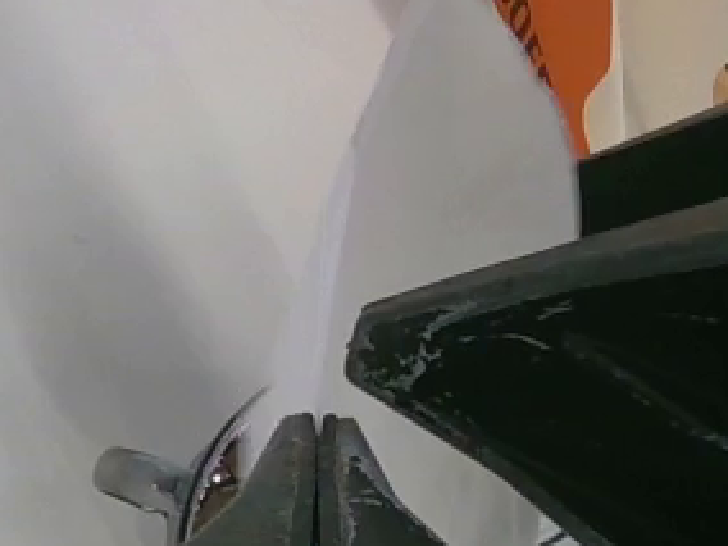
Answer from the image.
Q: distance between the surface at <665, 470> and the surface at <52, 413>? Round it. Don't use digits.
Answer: Thirty-one centimetres
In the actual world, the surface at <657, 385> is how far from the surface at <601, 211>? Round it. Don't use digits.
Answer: Six centimetres
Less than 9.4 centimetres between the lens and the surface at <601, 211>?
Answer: No
